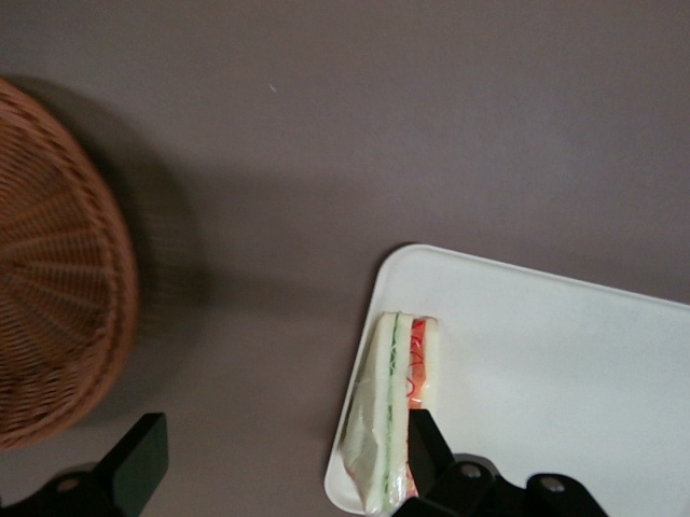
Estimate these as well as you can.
Need depth of point (532, 471) from the camera. I need it in meters. Leave out the unit.
0.394
Can you see the basket? (Y/N)
Y
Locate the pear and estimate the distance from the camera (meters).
Not in the image
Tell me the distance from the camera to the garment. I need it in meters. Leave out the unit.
No garment in this image
The sandwich is how far from the camera (meters)? Leave out the unit.
0.317
distance from camera to the tray seen at (561, 378) (meters)? Leave out the unit.
0.372
